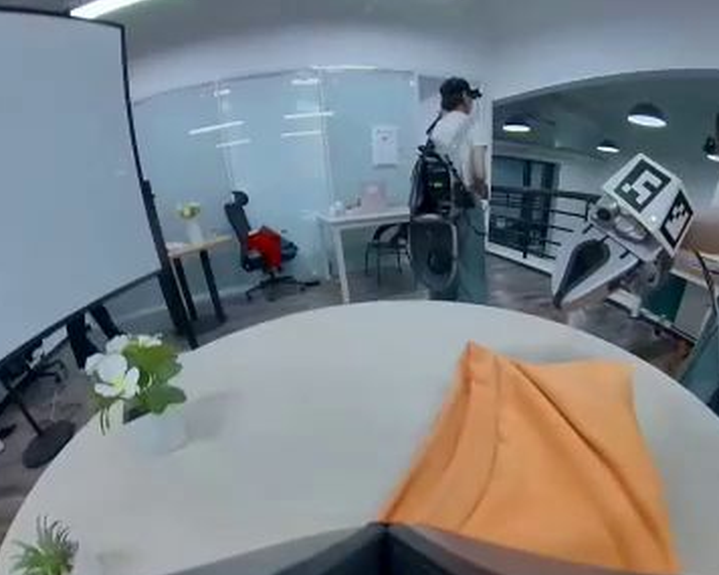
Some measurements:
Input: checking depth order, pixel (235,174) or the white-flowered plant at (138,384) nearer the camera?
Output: the white-flowered plant at (138,384)
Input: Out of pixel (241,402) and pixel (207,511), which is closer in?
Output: pixel (207,511)
